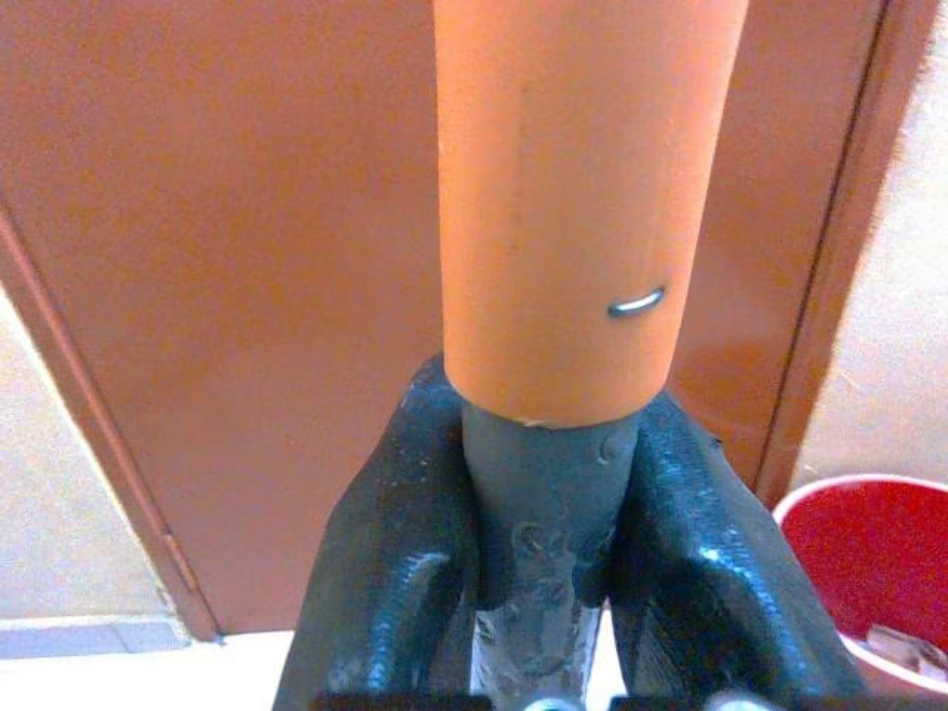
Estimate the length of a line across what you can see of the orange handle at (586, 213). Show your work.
Actual size ~ 2.4 cm
Opposite edges: (440, 213), (701, 213)
Apparent size = 701 - 440 = 261 px
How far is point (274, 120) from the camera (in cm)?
51.0
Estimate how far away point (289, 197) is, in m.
0.548
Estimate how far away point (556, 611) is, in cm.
7.5
